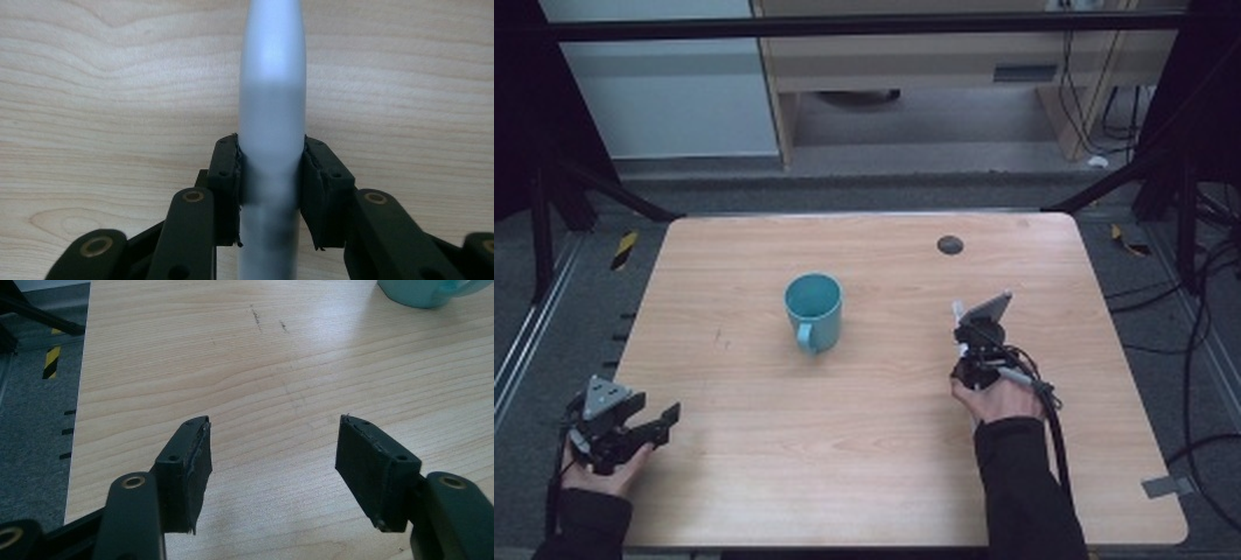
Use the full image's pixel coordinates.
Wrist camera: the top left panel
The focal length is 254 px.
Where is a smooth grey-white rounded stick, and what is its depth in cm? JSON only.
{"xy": [272, 70], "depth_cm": 8.1}
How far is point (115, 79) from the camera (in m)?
0.144
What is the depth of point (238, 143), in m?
0.095
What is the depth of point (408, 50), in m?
0.137
